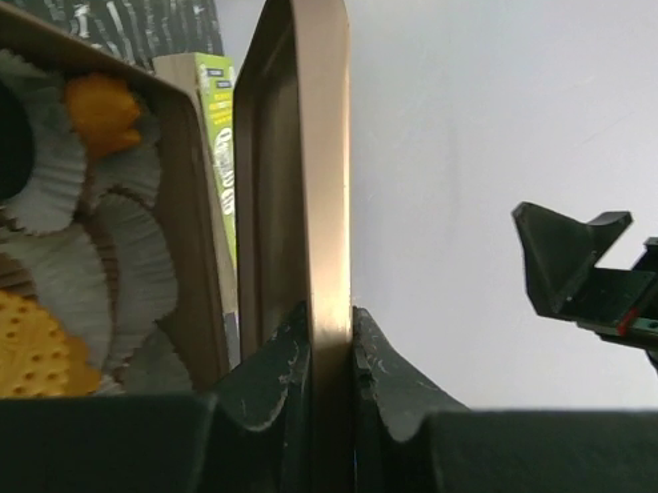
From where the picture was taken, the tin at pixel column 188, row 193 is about 0.28 m away.
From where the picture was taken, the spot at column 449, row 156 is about 0.61 m away.
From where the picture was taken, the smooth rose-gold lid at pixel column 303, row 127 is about 0.11 m away.
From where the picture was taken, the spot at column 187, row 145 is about 0.27 m away.
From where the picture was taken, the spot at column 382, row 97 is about 0.60 m away.
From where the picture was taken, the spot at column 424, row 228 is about 0.65 m away.
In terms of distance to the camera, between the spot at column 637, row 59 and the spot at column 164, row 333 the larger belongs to the spot at column 637, row 59.
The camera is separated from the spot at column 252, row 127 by 0.25 m.
